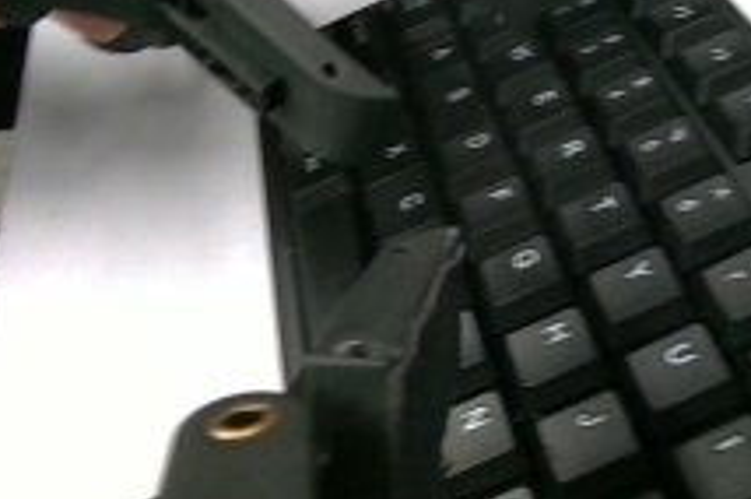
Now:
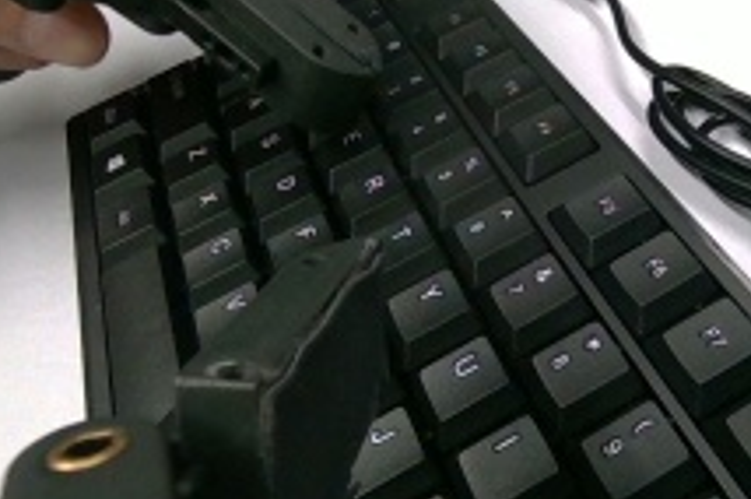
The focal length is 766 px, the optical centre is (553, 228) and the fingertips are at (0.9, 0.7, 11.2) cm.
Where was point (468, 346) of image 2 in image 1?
[683, 332]
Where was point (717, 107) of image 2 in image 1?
out of view
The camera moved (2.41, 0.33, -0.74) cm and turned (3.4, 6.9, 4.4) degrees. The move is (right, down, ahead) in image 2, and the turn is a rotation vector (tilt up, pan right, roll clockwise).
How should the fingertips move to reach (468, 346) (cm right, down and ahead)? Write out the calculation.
Same point in image 1: (683, 332)
Lens distortion: small
With the camera's turn undone = (683, 332) rotated by (-3.4, -6.9, -4.4) degrees = (600, 370)
Shift in x = 600 - 468 = 132 px
Pixels from centre = 600 - 553 = 47 px
Depth = (focal length * move right - pixels from centre * move ahead) / shift = (766 * 2.41 - 47 * (-0.74)) / 132 = (1846.06 - (-34.78)) / 132 = 1880.84 / 132 = 14.2 cm
Right of the camera = (x - centre x) * depth / focal length = (468 - 553) * 14.2 / 766 = -1.6 cm
Down from the camera = (y - centre y) * depth / focal length = (346 - 228) * 14.2 / 766 = 2.2 cm
Offset = (right, down, depth) - fingertips = (-1.6, 2.2, 14.2) - (0.9, 0.7, 11.2) = (-2.5, 1.5, 3.0) cm
Between the fingers? no
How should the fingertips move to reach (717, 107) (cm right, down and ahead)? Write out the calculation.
Same point in image 1: out of view, so can't triangulate
Depth: about 18.7 cm
Right of the camera = (x - centre x) * depth / focal length = (717 - 553) * 18.7 / 766 = 4.0 cm
Down from the camera = (y - centre y) * depth / focal length = (107 - 228) * 18.7 / 766 = -3.0 cm
Offset = (right, down, depth) - fingertips = (4.0, -3.0, 18.7) - (0.9, 0.7, 11.2) = (3.1, -3.7, 7.5) cm
Between the fingers? no
